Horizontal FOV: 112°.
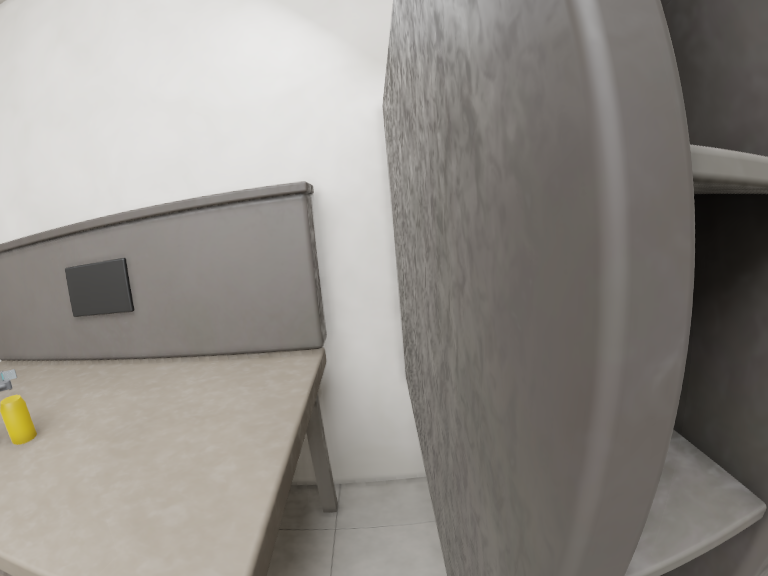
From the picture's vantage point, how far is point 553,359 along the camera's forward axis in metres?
0.173

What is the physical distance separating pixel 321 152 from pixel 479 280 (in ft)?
4.290

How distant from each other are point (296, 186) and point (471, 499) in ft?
3.780

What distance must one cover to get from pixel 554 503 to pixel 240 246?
1.348 m

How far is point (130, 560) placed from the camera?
0.423 metres

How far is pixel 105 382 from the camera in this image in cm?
116.9

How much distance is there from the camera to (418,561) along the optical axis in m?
1.203

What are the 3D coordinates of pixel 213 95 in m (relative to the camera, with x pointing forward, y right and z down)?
(1.396, -0.706, -0.797)

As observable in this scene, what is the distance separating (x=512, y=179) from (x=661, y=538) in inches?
11.29

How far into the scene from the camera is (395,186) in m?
1.159

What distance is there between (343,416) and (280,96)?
1.369 meters

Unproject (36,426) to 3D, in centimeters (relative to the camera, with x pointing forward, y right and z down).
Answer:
(80.5, -104.2, 41.5)

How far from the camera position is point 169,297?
1.370 m

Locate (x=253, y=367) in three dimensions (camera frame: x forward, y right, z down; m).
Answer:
(1.288, -0.449, 0.273)

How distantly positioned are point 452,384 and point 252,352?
3.682ft

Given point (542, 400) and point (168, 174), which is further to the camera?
point (168, 174)

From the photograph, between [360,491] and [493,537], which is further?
[360,491]

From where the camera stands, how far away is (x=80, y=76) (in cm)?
132.9

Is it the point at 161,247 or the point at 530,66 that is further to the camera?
the point at 161,247

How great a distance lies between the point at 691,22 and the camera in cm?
22.6

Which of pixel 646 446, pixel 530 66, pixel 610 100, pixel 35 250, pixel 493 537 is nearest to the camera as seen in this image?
pixel 610 100

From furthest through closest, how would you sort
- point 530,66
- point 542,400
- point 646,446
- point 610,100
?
point 542,400 → point 530,66 → point 646,446 → point 610,100

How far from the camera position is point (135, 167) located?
1433 millimetres
